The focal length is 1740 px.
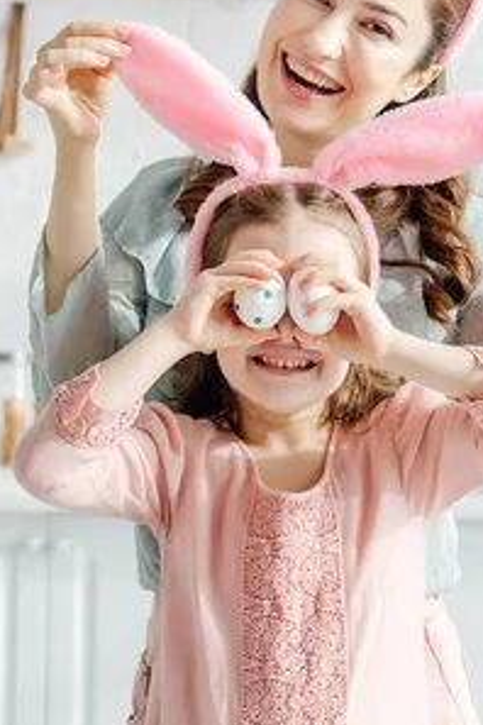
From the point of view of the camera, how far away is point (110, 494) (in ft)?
4.87

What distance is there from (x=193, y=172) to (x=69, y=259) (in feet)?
0.68

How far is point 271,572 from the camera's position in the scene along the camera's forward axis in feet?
4.89

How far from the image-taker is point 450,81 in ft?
11.6

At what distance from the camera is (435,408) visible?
1544 millimetres

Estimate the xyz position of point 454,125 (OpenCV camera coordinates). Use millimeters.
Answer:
(178, -197, 1434)

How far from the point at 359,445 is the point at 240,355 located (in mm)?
151

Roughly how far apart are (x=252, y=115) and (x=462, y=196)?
292 mm

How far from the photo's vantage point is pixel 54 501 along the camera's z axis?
4.69 ft

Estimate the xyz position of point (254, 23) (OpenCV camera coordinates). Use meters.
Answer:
(0.03, -0.70, 3.55)

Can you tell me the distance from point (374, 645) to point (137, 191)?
0.52 meters

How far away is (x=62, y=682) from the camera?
3.10 metres

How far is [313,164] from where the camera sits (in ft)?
5.10

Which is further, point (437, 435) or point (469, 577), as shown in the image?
point (469, 577)

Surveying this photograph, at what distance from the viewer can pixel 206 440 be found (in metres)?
1.56

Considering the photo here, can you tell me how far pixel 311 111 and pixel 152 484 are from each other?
14.3 inches

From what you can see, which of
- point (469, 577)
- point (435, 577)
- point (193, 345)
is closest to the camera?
point (193, 345)

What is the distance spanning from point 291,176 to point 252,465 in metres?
0.26

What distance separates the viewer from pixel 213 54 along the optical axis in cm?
355

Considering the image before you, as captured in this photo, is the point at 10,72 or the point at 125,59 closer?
the point at 125,59

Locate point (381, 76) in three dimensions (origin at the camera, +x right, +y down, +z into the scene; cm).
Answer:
(13, -26, 155)

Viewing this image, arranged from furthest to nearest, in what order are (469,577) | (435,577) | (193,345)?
1. (469,577)
2. (435,577)
3. (193,345)
